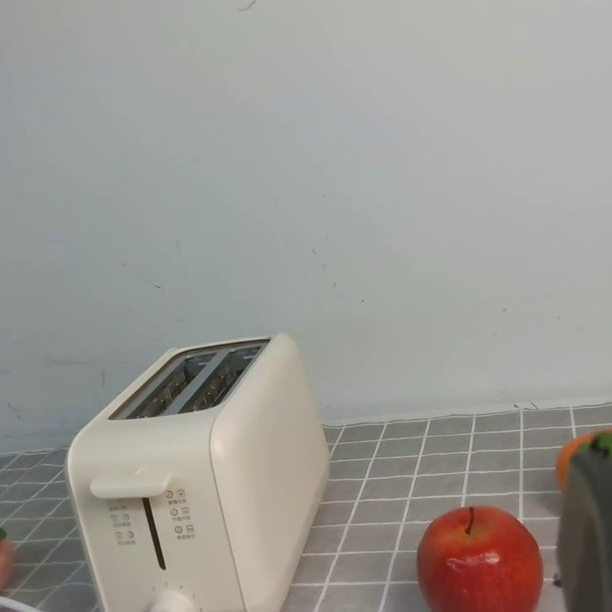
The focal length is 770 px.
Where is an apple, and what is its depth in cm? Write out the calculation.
Location: (479, 558)
Edges: (416, 559), (541, 559)
Apparent span = 541 - 416 = 125 px
Actual span ≈ 8.0 cm
Depth = focal length · actual span / apparent span = 770 · 8.0 / 125 = 49.3 cm
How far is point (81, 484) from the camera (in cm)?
52.7
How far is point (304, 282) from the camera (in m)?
0.84
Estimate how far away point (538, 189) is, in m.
0.75
